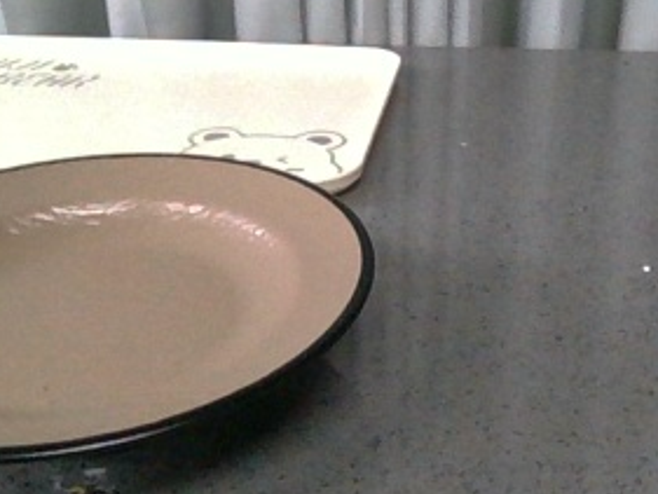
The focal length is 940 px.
Where in the image can you see the empty taupe plate? 52,293
Compute the depth of the spot at pixel 544,179 in camera coordinates. (in inches) about 22 in
Measure how far the spot at pixel 314,174 and the spot at pixel 153,118 are from each other. (in inches) about 6 in
